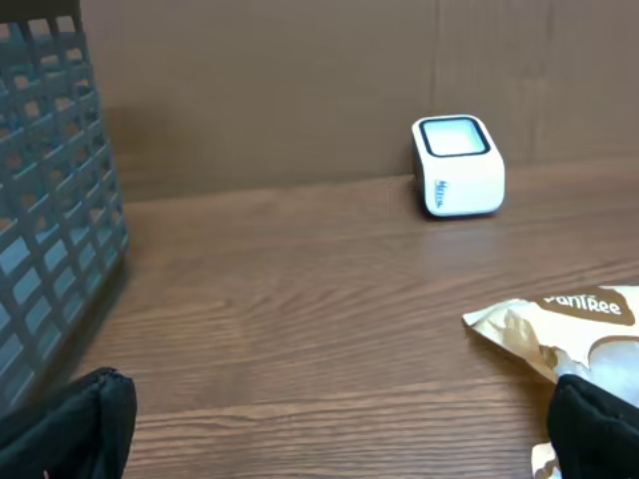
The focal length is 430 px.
[request] Could you figure out which of the bag at <615, 347> and pixel <276, 136> is farther away? Tell me briefly.
[reply] It would be pixel <276, 136>.
[request] What is the depth value of pixel <313, 301>? Roughly is fine. Tell me briefly.
[reply] Close to 389 mm.
[request] Which one is farther, camera-wise: pixel <266, 426> or pixel <447, 254>? Tell me briefly.
[reply] It's pixel <447, 254>.
[request] From where this photo was taken, how far away is pixel <602, 241>? Roughly is fine. Tell me briefly.
[reply] 424 mm, roughly.
